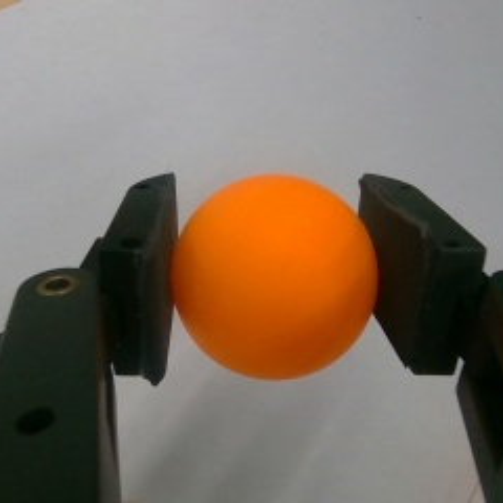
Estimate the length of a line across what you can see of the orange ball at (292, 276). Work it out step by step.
Actual size ≈ 4.3 cm
Edges: (172, 276), (378, 276)
Size in the image = 378 - 172 = 206 px
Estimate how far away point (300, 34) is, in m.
0.264
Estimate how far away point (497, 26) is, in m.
0.305
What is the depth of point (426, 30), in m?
0.288
